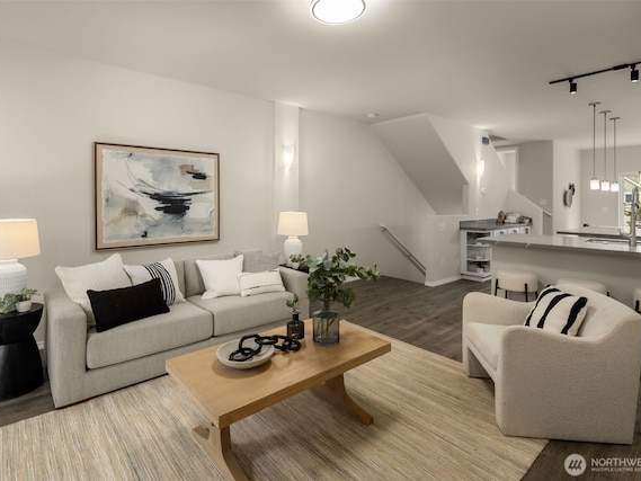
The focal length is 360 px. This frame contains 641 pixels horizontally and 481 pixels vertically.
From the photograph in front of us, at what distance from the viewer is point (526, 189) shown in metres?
8.48

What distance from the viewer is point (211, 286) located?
3.43 meters

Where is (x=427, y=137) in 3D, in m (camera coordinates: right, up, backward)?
(1.68, 1.62, -5.78)

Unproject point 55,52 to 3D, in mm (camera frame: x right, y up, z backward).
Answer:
(-2380, 1690, -3160)

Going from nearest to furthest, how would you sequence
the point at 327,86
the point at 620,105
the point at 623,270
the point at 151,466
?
the point at 151,466, the point at 623,270, the point at 327,86, the point at 620,105

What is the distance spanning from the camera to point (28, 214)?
3102 mm

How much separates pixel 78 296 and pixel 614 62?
5.13 meters

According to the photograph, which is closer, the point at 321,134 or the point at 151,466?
the point at 151,466

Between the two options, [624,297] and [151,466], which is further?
[624,297]

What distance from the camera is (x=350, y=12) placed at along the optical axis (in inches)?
95.2

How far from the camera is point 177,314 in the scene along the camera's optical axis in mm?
2852

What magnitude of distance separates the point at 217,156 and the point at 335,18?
227cm

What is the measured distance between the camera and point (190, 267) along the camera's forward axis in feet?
11.7

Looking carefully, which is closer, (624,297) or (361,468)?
(361,468)

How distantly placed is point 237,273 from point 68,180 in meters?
1.79

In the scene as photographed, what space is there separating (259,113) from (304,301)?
99.2 inches

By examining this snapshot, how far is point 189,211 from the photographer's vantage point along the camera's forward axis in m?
4.05

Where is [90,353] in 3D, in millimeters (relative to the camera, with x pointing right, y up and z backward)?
(-1554, -761, -2386)

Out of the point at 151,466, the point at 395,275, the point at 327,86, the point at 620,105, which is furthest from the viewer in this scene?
the point at 395,275

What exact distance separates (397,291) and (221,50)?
3988mm

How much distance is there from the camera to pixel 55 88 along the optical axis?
3.19 m

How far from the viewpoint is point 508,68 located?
3655 millimetres

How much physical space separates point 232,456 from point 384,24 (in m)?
3.00
